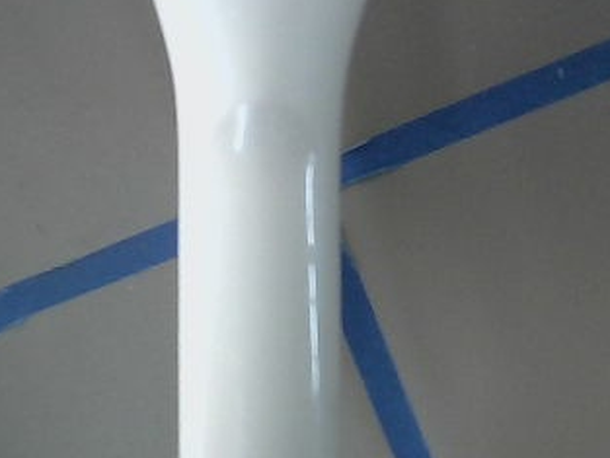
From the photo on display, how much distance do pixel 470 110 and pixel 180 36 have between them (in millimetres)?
122

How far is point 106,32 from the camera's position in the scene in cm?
22.8

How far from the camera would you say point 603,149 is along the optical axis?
24.8 cm

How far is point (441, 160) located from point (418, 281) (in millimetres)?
33

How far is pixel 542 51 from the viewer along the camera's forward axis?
0.791ft

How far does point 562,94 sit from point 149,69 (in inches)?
4.20

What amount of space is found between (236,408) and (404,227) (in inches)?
5.14

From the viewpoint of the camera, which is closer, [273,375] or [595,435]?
[273,375]

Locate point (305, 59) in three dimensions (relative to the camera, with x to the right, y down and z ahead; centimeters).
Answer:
(0.0, -2.5, 13.3)

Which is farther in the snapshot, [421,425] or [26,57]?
[421,425]

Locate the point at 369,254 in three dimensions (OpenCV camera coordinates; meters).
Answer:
(0.017, 0.007, 0.246)

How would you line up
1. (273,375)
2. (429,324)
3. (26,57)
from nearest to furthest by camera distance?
1. (273,375)
2. (26,57)
3. (429,324)

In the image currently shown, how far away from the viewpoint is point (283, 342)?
0.408ft

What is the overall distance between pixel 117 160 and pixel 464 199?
0.09m

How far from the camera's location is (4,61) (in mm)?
226

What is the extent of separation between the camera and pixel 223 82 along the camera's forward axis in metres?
0.13

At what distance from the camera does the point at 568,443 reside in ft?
0.86

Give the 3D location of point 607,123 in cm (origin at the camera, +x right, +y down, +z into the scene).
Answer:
(7.8, -2.7, 24.6)

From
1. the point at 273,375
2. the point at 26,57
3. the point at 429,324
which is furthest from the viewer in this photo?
the point at 429,324

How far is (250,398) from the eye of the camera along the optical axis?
12.3 cm

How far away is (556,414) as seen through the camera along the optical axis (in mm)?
260

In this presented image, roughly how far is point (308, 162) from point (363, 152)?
0.11 metres

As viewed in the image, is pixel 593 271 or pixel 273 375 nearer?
pixel 273 375
